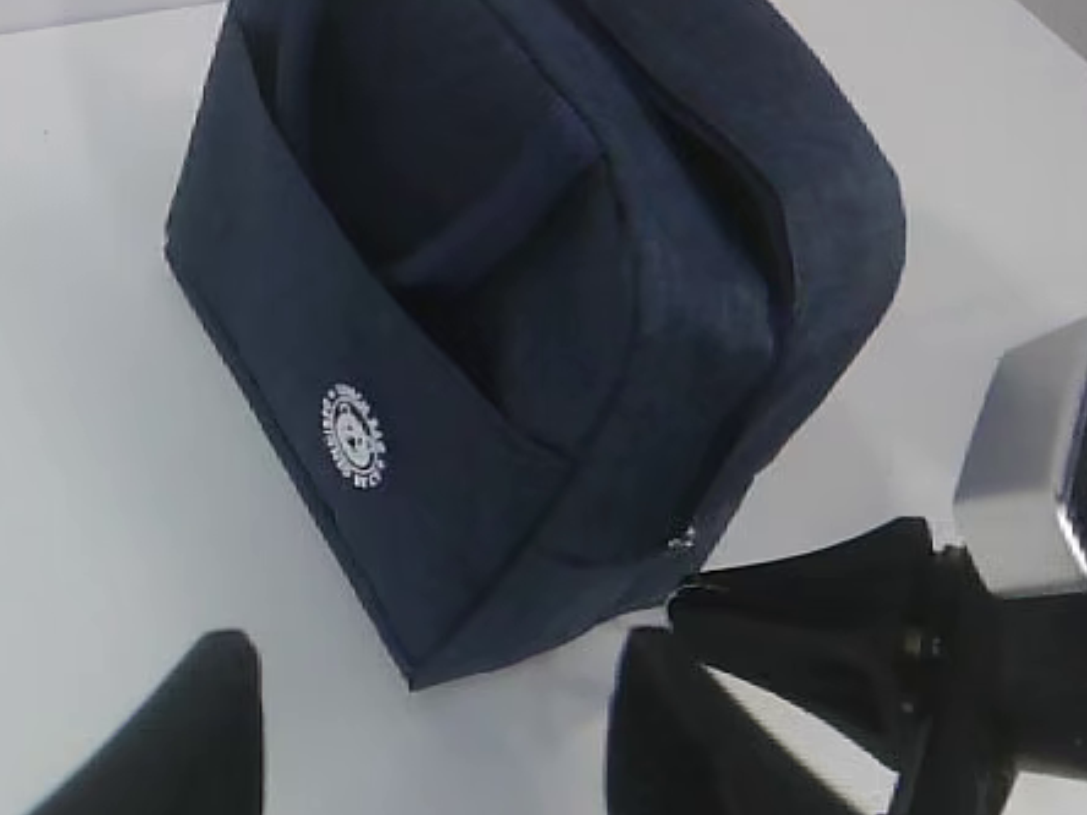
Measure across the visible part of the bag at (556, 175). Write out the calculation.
Physical span ≈ 21.2 cm
Opposite edges: (228, 362), (796, 39)
Span in the image = √((796 - 228)² + (362 - 39)²) = 653 px
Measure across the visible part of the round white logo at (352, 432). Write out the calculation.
Physical span ≈ 3.5 cm
Opposite edges: (338, 384), (368, 488)
Span in the image = √((368 - 338)² + (488 - 384)²) = 108 px
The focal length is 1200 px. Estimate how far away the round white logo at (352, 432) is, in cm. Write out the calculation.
Distance = focal length × physical span / span in the image = 1200 × 3.5 / 108 = 38.9 cm
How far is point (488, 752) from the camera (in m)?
0.39
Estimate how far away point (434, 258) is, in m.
0.32
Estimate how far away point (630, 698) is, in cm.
10.7
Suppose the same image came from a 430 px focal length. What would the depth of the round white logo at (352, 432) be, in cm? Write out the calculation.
Distance = focal length × physical span / span in the image = 430 × 3.5 / 108 = 13.9 cm
